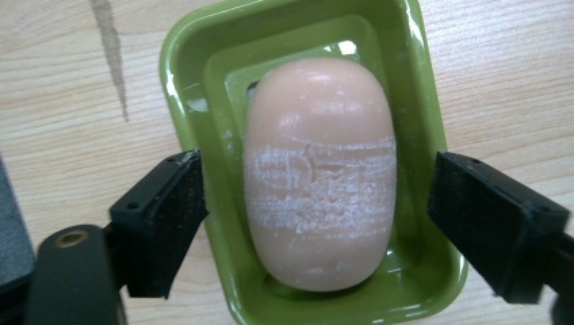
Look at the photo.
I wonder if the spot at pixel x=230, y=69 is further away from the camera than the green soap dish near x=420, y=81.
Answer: yep
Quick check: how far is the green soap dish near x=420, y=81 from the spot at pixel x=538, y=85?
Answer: 0.075m
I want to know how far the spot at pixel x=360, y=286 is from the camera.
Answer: 0.122m
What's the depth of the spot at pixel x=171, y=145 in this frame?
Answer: 0.143m
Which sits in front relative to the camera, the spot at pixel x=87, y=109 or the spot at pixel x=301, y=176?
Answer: the spot at pixel x=301, y=176
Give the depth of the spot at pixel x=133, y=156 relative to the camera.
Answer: 0.145m
